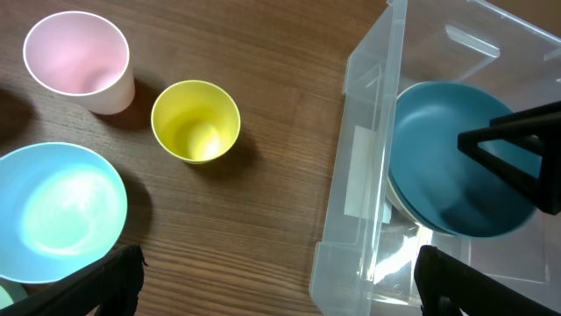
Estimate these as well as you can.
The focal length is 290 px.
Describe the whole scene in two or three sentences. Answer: Several colorful cups and bowls sit on a brown wooden surface, including pink, yellow and light blue ones. On the right is a clear plastic bin with a dark teal bowl inside. Black gripper parts show at the edges of the view.
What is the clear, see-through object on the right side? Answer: It is a plastic storage bin.
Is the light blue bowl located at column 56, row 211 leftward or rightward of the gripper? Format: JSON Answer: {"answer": "left"}
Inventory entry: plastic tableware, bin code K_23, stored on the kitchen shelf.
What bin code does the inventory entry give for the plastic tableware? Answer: K_23
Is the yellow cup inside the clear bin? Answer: No, it's on the wooden surface.
